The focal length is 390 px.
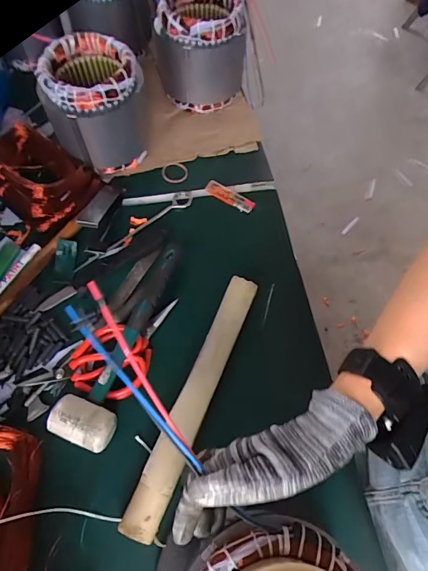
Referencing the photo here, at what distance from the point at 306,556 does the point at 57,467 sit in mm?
304

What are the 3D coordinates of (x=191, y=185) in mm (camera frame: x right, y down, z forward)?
(-38, -169, 660)

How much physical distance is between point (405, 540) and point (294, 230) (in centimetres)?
117.9

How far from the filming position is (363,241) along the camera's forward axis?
1500mm

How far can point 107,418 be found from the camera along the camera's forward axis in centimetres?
46.3

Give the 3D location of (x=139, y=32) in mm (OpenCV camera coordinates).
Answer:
(-135, -457, 710)

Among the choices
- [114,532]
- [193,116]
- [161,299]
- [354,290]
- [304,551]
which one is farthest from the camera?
[354,290]

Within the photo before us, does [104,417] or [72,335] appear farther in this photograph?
[72,335]

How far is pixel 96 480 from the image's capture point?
0.464 meters

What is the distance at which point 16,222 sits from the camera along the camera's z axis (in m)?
0.617

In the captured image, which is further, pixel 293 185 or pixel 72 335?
pixel 293 185

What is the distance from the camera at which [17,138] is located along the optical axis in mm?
643

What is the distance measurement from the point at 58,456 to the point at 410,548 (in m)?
0.393

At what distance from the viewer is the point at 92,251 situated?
59.1 centimetres

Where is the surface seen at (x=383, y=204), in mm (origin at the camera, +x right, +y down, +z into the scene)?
(663, -317, 1538)

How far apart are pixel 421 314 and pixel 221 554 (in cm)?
23.6

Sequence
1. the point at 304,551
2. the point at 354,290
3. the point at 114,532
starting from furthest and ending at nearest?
the point at 354,290
the point at 114,532
the point at 304,551

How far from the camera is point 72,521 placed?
439 mm

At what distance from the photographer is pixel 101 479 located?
1.525ft

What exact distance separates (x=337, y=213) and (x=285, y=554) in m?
1.362

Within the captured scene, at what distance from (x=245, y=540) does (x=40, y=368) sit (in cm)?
34.6

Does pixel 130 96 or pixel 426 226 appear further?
pixel 426 226

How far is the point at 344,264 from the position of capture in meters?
1.488
